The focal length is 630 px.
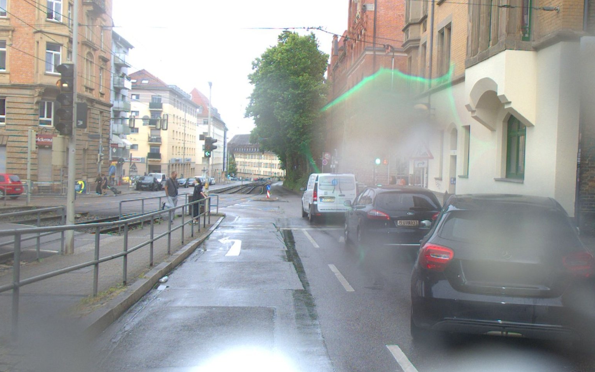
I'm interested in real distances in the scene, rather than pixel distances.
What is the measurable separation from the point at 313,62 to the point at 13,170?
41.7 m

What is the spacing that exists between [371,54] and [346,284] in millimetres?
45213

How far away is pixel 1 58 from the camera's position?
153 ft

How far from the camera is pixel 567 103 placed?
1475cm

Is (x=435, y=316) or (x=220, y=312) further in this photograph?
(x=220, y=312)

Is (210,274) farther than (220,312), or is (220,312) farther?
(210,274)

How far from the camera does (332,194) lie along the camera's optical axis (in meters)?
23.4

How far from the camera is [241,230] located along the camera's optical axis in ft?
67.0

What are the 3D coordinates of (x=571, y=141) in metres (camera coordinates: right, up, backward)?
(6.59, 1.02, -14.78)

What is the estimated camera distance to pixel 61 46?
154 ft

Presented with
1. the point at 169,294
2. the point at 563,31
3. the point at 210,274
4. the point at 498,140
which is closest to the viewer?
the point at 169,294

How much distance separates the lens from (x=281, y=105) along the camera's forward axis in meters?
76.2

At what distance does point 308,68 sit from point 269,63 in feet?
16.8

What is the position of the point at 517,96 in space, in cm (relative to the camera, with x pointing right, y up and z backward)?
(569, 222, -1603)

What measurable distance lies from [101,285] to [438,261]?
5.27 meters

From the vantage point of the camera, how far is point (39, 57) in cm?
4613

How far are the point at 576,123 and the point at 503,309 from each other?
1090 cm

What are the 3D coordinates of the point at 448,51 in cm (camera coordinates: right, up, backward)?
(618, 524, -2536)

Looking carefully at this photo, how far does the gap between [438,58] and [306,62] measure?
172ft

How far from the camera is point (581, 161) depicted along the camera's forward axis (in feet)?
48.5

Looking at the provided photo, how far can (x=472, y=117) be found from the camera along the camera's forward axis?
2162 centimetres

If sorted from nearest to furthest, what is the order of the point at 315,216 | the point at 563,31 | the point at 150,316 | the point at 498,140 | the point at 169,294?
the point at 150,316 → the point at 169,294 → the point at 563,31 → the point at 498,140 → the point at 315,216

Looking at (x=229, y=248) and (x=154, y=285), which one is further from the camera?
(x=229, y=248)
